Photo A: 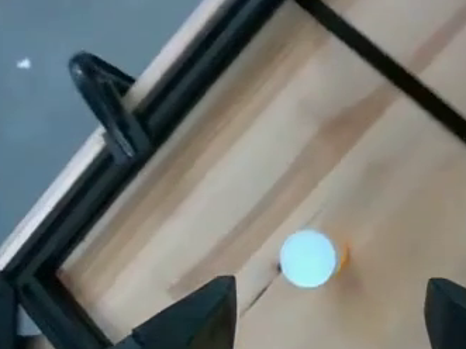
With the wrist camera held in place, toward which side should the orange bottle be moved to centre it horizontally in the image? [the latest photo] left
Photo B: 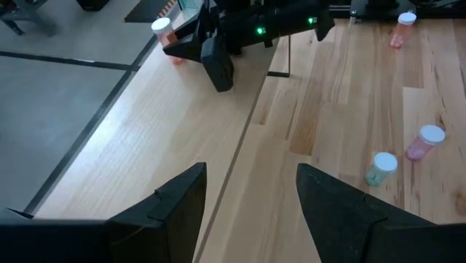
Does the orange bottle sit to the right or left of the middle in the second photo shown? left
